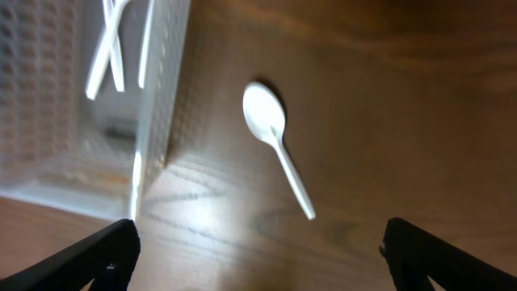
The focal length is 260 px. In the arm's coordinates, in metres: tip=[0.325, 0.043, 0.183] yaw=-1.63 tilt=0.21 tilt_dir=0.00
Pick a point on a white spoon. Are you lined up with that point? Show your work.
White spoon: at (264, 115)
Where the gripper would land: (259, 136)
Error right in the picture ~ 0.005 m
Error up in the picture ~ 0.023 m
Picture right, in the arm's axes = (cos(yaw), sin(yaw)) = (cos(-1.63), sin(-1.63)) = (-0.059, -0.998)
Picture up, in the arm's axes = (-sin(yaw), cos(yaw)) = (0.998, -0.059)
Move = error right * picture right + error up * picture up = 0.005 * (-0.059, -0.998) + 0.023 * (0.998, -0.059) = (0.023, -0.006) m
New position = tip + move = (0.325, 0.043) + (0.023, -0.006) = (0.348, 0.037) m
Distance to move = sqrt(0.023**2 + (-0.006)**2) = 0.024 m
Lined up (within 0.02 m)? 0.024 >= 0.02, so no
